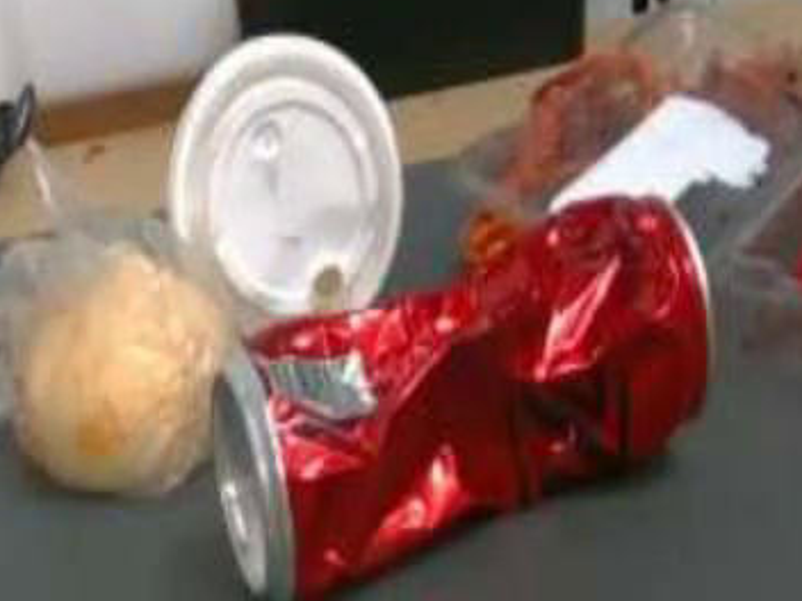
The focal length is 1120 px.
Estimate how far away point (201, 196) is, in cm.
40.9
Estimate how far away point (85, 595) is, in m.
0.327
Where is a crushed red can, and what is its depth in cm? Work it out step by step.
Position in the image: (402, 420)
Edge pixels: (219, 493), (707, 296)
Apparent span = √((707 - 219)² + (493 - 296)²) = 526 px
Physical span ≈ 13.9 cm
Depth = focal length · physical span / apparent span = 1120 · 13.9 / 526 = 29.6 cm
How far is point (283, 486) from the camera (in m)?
0.275
